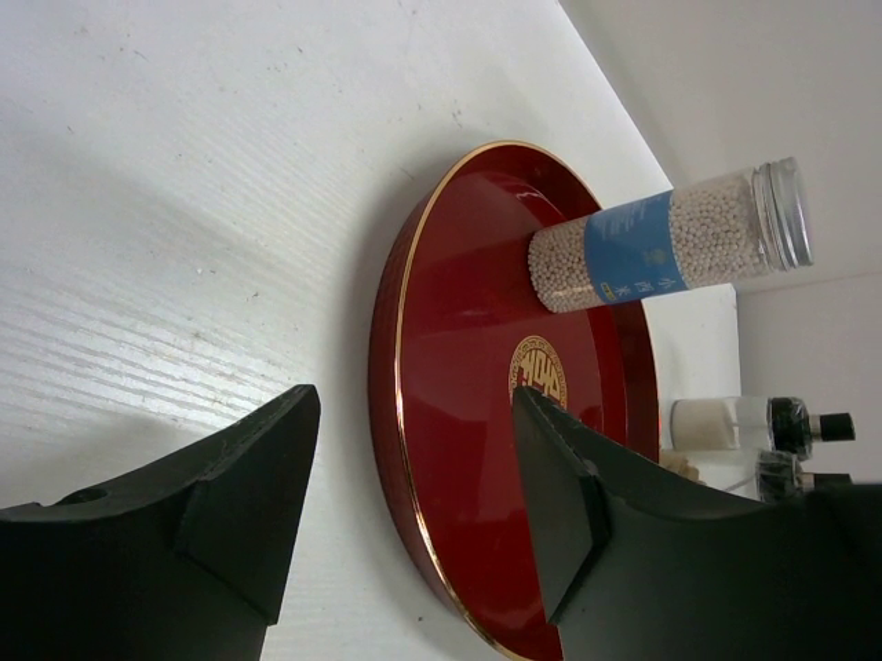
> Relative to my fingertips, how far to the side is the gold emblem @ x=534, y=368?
That's 7.0 cm right.
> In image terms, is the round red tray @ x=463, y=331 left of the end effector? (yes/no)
no
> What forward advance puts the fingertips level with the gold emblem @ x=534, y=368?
12.0 cm in the pointing direction.
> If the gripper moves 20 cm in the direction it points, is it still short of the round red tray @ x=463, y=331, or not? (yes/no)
no
